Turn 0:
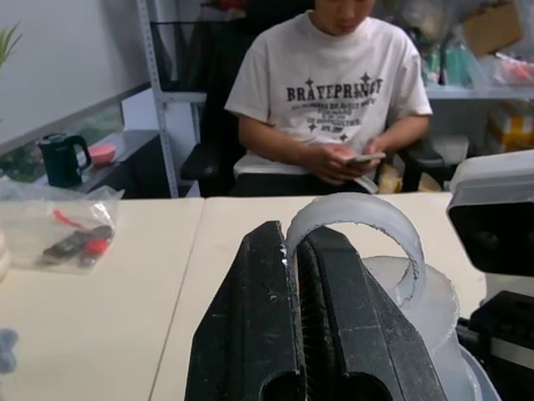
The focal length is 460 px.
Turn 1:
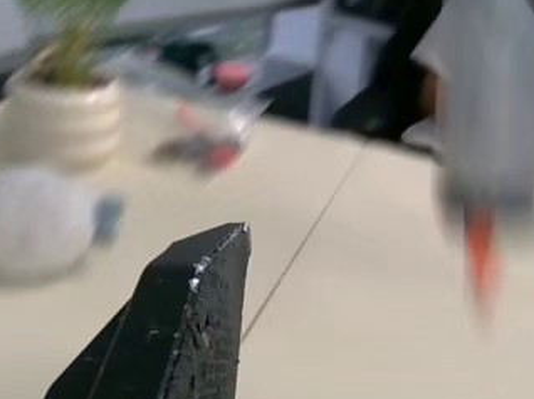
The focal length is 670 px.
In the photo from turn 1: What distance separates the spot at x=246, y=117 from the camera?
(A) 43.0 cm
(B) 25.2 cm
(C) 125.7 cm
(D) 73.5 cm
D
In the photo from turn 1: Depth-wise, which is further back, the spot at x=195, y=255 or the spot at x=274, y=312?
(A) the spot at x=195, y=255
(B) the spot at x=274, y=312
B
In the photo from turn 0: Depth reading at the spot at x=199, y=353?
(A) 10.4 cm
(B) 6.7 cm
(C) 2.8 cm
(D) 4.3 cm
B
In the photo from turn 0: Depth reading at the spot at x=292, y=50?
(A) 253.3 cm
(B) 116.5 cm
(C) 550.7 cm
B
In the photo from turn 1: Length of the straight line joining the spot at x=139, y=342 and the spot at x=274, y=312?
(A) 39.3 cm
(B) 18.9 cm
A
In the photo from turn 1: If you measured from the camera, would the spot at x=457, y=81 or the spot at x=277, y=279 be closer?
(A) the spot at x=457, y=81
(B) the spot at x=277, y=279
A
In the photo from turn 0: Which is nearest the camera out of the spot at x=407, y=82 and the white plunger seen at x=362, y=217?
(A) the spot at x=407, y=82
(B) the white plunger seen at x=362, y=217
B
